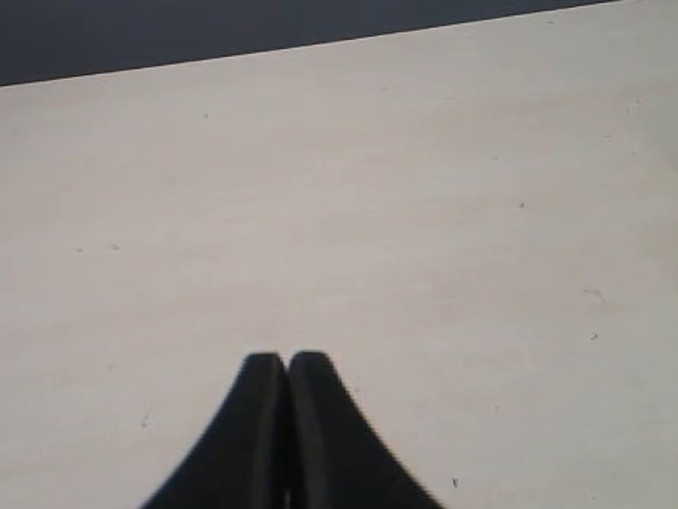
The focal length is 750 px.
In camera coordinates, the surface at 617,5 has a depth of 73.3 centimeters.
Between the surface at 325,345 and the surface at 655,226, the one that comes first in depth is the surface at 325,345.
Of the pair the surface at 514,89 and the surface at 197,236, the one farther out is the surface at 514,89.
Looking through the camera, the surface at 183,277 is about 43.1 centimeters away.
